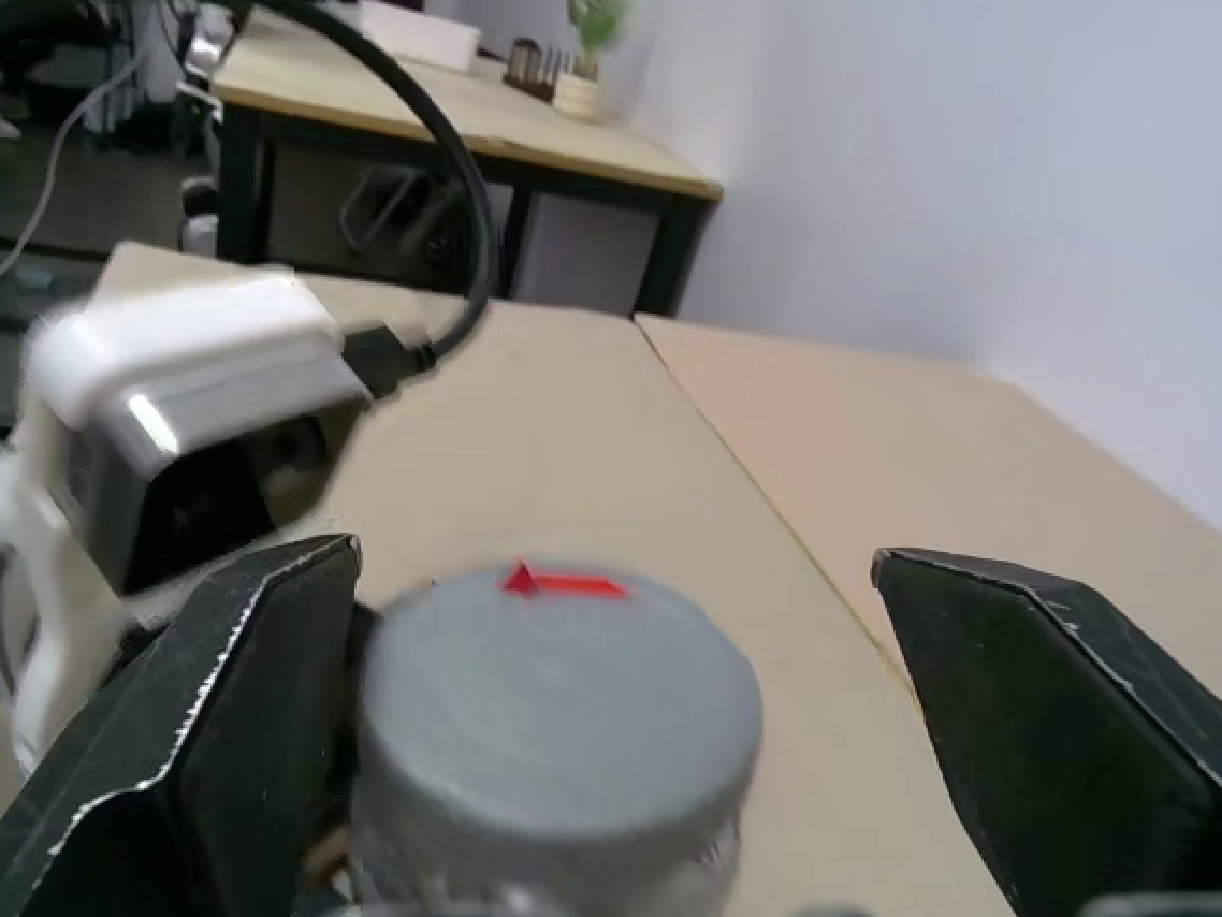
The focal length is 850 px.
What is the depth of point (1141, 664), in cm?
6.7
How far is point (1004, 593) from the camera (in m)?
0.078
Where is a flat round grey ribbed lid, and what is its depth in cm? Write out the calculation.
Location: (559, 692)
Edges: (366, 718), (761, 718)
Span in pixels = 761 − 366 = 395 px
Real span ≈ 4.2 cm
Distance from the camera = focal length × real span / span in pixels = 850 × 4.2 / 395 = 9.0 cm
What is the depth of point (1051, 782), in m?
0.071
